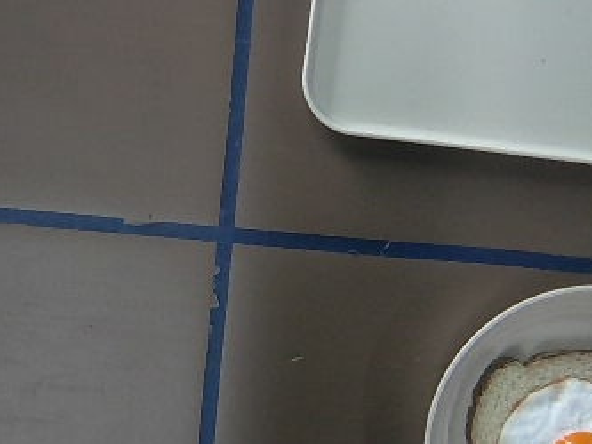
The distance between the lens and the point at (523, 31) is 0.525 metres.
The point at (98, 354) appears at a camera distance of 0.510 metres.
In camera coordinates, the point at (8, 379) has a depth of 0.505 metres.
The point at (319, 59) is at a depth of 0.513 metres.
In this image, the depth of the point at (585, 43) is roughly 0.529 metres.
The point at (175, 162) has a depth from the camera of 0.510 metres.
